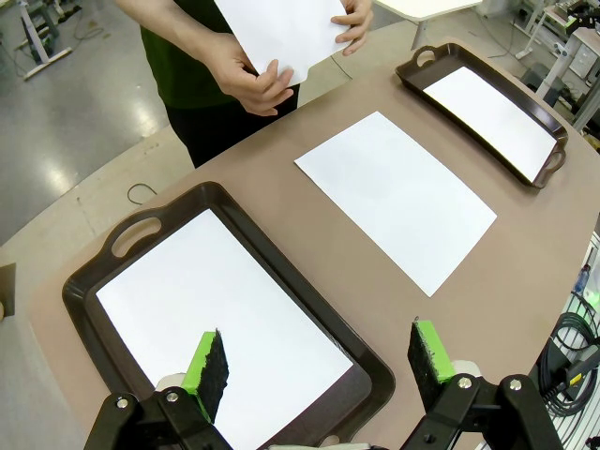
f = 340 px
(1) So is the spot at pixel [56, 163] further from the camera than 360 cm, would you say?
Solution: No.
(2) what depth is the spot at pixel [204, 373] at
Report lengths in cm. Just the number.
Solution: 11.8
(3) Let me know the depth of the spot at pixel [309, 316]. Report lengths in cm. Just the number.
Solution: 42.4
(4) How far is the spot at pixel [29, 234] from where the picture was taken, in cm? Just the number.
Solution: 135.1
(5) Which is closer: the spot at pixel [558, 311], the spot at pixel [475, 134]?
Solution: spot at pixel [558, 311]
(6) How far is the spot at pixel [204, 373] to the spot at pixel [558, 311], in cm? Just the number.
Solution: 58.1
